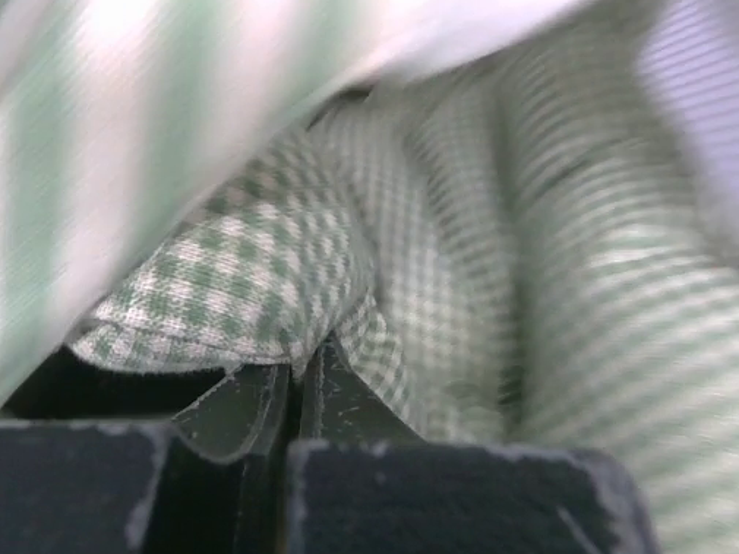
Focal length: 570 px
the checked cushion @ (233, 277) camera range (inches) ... 4
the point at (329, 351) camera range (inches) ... 5
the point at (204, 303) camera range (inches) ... 4
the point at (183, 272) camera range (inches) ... 4
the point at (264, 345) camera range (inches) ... 4
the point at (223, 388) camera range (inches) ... 4
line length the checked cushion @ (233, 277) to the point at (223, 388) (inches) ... 1
